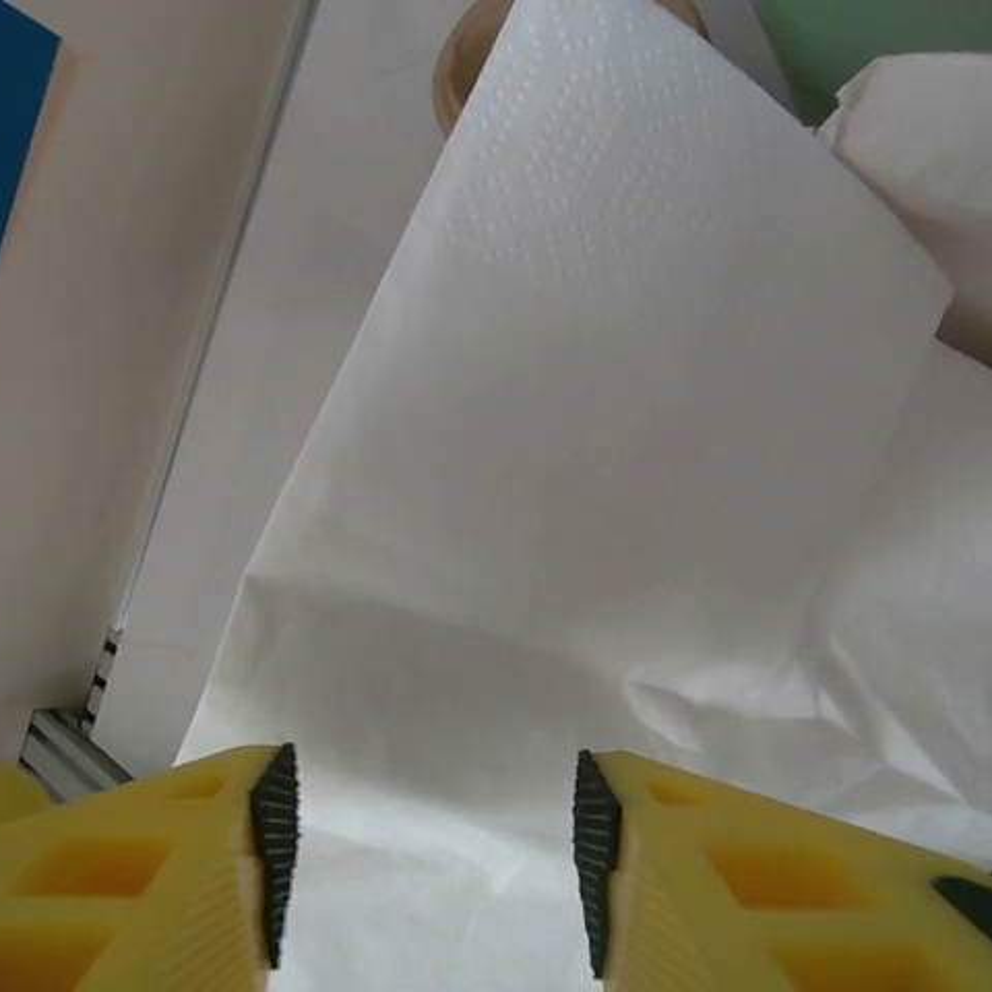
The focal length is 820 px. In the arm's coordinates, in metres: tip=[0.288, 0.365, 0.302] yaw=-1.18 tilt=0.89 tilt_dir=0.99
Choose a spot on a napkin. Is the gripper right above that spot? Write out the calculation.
Napkin: pixel (637, 414)
Where the gripper would land: (850, 717)
Error right in the picture ≈ 0.016 m (as if seen from straight overhead; perspective puts the point's pixel left of the landing spot)
Error up in the picture ≈ 0.050 m
Picture right, in the arm's axes = (cos(yaw), sin(yaw)) = (cos(-1.18), sin(-1.18)) = (0.381, -0.925)
Picture up, in the arm's axes = (-sin(yaw), cos(yaw)) = (0.925, 0.381)
Move = error right · picture right + error up · picture up = 0.016 · (0.381, -0.925) + 0.050 · (0.925, 0.381) = (0.052, 0.004) m
Goal = tip + move = (0.288, 0.365) + (0.052, 0.004) = (0.340, 0.369) m
Distance to move = √(0.052² + 0.004²) = 0.052 m
Lined up (within 0.02 m)? 0.052 ≥ 0.02, so no
